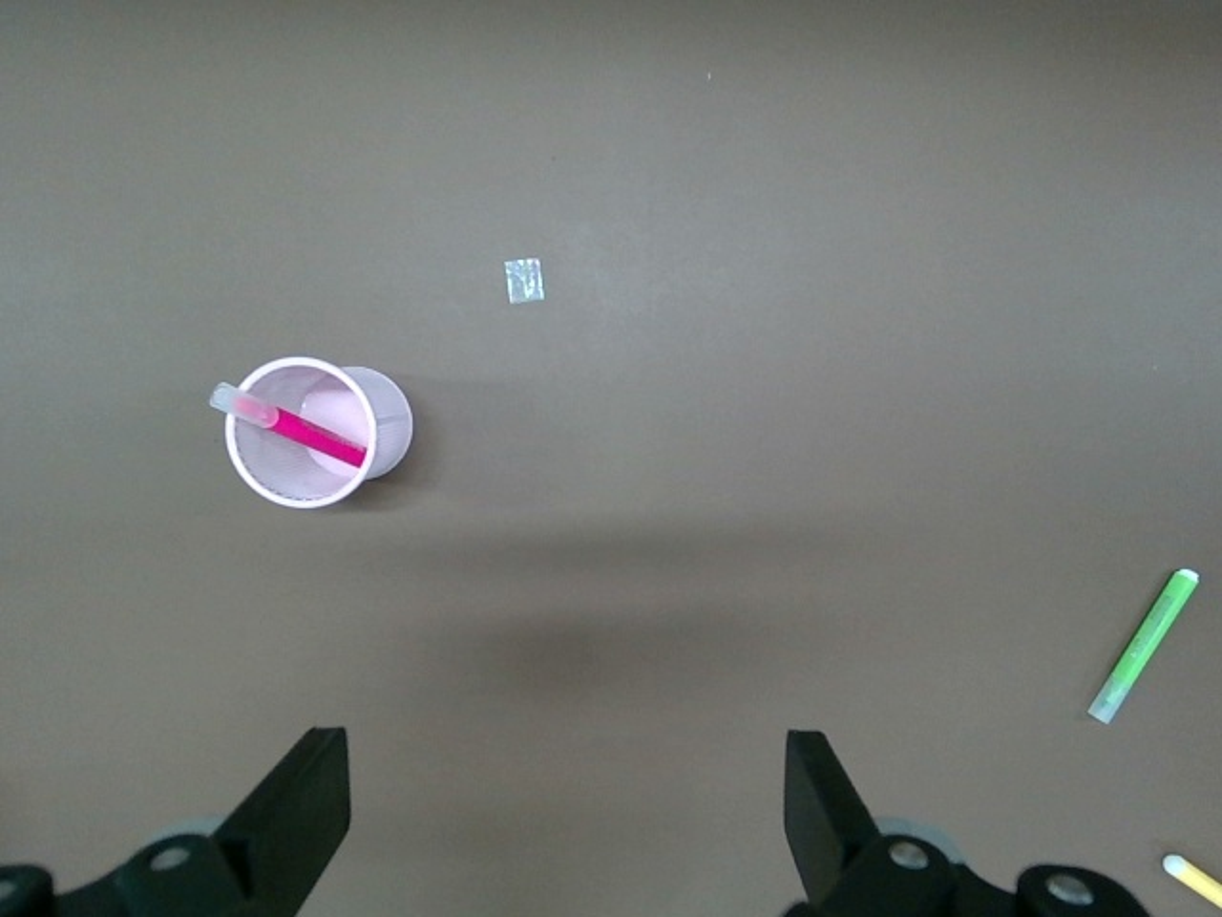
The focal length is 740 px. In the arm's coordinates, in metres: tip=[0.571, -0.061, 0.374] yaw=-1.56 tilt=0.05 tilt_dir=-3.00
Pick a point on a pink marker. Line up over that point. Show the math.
Pink marker: at (226, 400)
Spot straight below the gripper: (600, 483)
Offset right in the image ≈ -0.208 m
Offset up in the image ≈ 0.070 m
Image right, in the arm's axes = (cos(yaw), sin(yaw)) = (cos(-1.56), sin(-1.56)) = (0.011, -1.000)
Image up, in the arm's axes = (-sin(yaw), cos(yaw)) = (1.000, 0.011)
Move = offset right × image right + offset up × image up = -0.208 × (0.011, -1.000) + 0.070 × (1.000, 0.011) = (0.068, 0.209) m
New position = tip + move = (0.571, -0.061) + (0.068, 0.209) = (0.639, 0.148) m
Length of the move = √(0.068² + 0.209²) = 0.220 m
Lined up before moving (within 0.02 m)? 0.220 ≥ 0.02, so no
